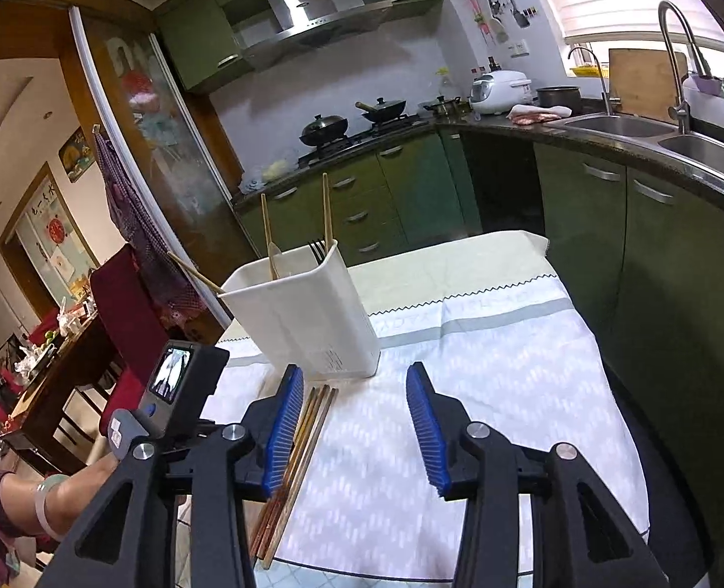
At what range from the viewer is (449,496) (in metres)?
0.066

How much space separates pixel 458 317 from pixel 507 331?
0.071 m

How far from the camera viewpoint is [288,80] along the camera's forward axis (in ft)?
5.766

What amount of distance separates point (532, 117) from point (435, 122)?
0.856 meters

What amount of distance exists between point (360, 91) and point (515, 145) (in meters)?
1.436

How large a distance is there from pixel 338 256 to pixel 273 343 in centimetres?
13.2

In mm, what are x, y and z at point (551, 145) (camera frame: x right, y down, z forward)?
(571, -446, 716)

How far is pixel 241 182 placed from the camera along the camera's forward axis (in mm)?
1845

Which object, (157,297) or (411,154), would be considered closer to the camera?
(157,297)

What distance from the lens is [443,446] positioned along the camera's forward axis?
0.077 meters

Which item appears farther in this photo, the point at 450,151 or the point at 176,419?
the point at 450,151

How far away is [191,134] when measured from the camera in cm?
141.6

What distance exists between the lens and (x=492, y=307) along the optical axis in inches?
14.58

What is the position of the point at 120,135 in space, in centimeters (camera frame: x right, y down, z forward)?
(-87.5, -58.9, 74.8)

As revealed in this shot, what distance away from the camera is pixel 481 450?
2.81 inches

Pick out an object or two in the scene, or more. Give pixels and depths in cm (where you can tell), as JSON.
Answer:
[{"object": "fork", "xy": [317, 252]}, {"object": "loose chopsticks", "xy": [303, 433]}, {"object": "holder", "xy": [313, 309], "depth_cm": 29.7}]

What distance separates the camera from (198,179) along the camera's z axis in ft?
4.542

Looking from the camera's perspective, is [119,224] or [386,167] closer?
[119,224]
